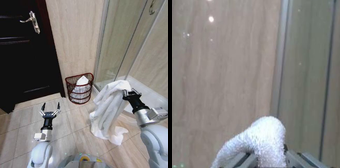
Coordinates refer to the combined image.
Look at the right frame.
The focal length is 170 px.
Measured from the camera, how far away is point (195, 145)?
0.755m

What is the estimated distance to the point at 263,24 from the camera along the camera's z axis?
2.754 feet

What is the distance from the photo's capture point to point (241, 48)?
2.666 ft

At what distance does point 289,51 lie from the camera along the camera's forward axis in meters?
0.774

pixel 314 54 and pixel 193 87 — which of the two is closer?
pixel 314 54

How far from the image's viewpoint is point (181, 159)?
2.429 feet

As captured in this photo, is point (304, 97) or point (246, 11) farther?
point (246, 11)

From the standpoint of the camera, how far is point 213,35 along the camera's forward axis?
78.9 cm

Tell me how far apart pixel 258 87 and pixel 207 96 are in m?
0.245

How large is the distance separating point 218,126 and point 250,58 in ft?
0.933

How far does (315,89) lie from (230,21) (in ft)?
1.554

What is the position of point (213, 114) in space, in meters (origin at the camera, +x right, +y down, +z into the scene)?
(-0.194, 0.107, 0.776)

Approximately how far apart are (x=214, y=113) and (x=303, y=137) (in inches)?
16.20

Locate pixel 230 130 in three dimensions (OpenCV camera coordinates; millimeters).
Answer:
(-119, 164, 790)

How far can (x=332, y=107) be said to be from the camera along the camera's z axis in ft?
1.506

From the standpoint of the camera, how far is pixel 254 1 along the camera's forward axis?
2.742ft

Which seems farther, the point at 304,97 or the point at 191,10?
the point at 191,10
